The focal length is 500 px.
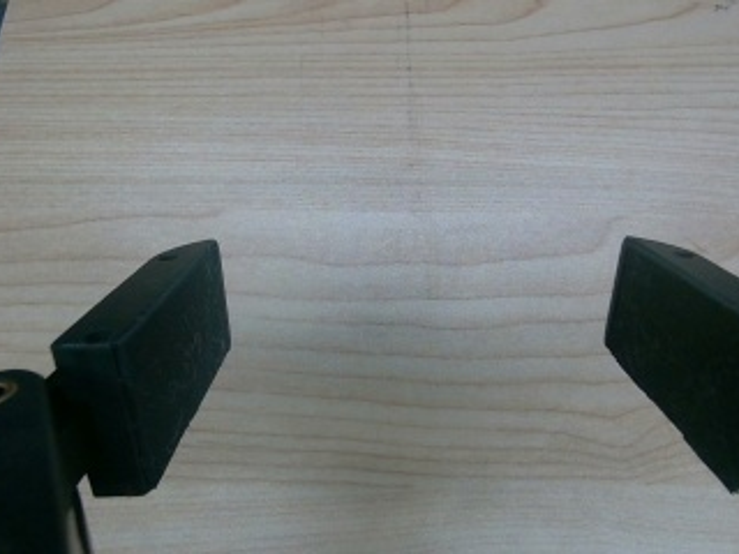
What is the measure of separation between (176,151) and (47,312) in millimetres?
67

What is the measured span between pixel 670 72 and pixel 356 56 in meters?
0.12

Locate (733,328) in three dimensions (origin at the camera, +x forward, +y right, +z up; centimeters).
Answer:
(7.0, 5.2, -0.7)

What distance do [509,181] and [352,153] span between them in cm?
5.6

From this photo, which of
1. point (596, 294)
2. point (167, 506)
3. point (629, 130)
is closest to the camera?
point (167, 506)

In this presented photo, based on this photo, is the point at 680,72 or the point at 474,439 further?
the point at 680,72

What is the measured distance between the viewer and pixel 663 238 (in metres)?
0.17

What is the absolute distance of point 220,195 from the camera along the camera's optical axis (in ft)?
0.56

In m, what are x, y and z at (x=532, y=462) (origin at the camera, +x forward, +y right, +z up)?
(0.147, 0.049, -0.055)

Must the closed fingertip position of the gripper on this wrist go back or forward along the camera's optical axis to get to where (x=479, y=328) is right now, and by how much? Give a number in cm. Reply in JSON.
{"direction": "forward", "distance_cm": 5.2}

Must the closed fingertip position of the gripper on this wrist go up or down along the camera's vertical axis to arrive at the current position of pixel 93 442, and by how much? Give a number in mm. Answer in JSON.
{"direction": "down", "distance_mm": 28}

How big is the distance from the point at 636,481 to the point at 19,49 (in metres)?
0.26

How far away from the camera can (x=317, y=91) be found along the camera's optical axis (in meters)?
0.18

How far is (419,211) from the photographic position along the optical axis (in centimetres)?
17.1

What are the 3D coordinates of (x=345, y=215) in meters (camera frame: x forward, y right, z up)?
(0.170, -0.008, 0.021)

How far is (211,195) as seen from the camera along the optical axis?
0.17 meters

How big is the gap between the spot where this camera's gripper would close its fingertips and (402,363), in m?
0.06

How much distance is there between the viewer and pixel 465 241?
0.17 m

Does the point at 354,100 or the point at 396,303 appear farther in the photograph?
the point at 354,100

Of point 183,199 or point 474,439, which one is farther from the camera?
point 183,199

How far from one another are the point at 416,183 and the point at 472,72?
5.3 centimetres

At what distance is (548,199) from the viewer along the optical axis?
0.571 ft

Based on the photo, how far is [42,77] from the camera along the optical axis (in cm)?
18.4

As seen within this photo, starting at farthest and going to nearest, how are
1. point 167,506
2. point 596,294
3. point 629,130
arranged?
point 629,130
point 596,294
point 167,506

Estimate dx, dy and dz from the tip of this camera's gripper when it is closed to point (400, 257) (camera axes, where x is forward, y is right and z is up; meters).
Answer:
(0.059, 0.002, 0.002)

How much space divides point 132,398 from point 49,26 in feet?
0.61

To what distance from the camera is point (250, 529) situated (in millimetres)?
140
